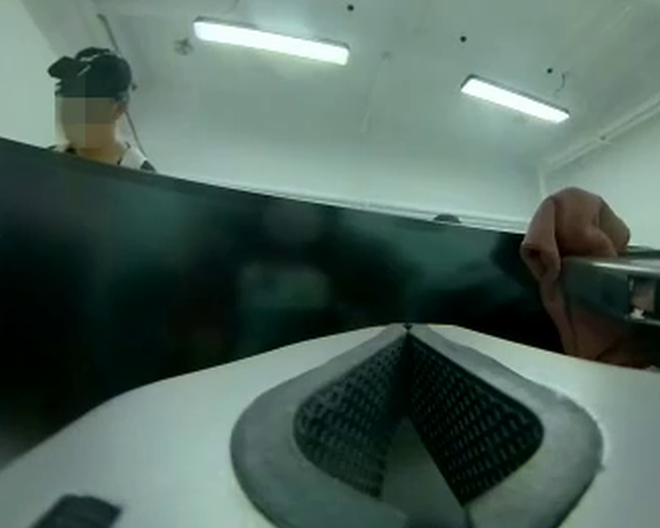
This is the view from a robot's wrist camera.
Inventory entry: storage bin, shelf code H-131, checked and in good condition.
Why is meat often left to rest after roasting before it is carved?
Resting helps the meat keep its juices when it is cut.
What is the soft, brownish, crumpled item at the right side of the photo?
It looks like a piece of cloth.
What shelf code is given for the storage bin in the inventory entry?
The shelf code given is H-131.
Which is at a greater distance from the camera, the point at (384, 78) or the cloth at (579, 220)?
Probably the point at (384, 78).
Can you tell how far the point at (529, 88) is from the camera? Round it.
Estimated at 243 centimetres.
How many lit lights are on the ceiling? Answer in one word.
Two
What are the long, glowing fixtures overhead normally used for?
They are normally used to light up a room.
